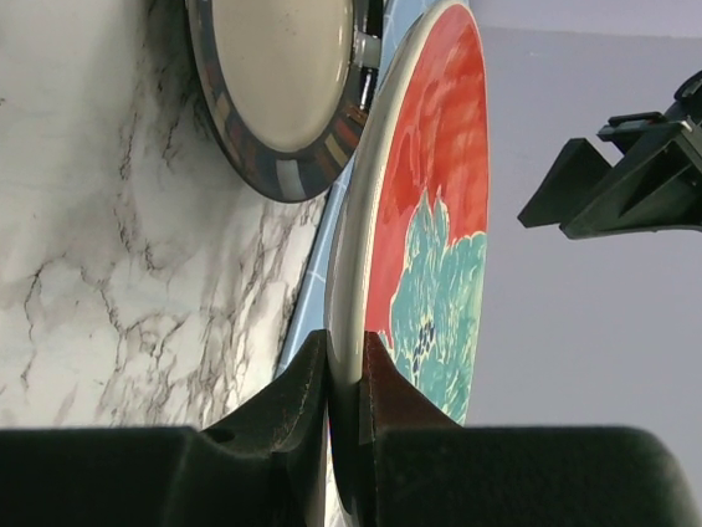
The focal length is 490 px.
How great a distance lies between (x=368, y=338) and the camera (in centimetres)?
13.0

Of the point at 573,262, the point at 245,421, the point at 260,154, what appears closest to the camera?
the point at 245,421

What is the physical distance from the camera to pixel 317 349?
0.124 meters

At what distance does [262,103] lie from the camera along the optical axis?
301mm

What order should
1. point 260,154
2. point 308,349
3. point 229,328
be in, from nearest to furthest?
1. point 308,349
2. point 260,154
3. point 229,328

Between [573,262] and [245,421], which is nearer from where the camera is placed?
[245,421]

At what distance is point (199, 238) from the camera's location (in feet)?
0.952

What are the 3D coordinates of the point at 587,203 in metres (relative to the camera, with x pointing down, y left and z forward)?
(-0.037, -0.145, 0.294)

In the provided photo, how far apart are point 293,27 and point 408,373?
22.9cm

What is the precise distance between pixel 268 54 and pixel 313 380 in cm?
25.0

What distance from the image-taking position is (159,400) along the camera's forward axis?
0.946 ft

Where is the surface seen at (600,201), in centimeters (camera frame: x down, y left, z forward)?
(-3.8, -15.5, 29.6)

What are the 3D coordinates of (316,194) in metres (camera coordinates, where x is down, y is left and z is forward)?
(-0.049, 0.025, 0.350)

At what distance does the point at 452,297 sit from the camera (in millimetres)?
275

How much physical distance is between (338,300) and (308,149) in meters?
0.265

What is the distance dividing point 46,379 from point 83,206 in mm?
78

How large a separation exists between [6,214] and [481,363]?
1.996 feet

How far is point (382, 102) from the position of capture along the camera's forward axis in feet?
0.365

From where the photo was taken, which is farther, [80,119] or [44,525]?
[80,119]

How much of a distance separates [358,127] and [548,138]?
0.443m

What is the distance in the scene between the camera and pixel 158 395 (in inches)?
11.27

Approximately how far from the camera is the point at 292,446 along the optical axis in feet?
0.215

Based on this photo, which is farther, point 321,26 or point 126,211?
point 321,26
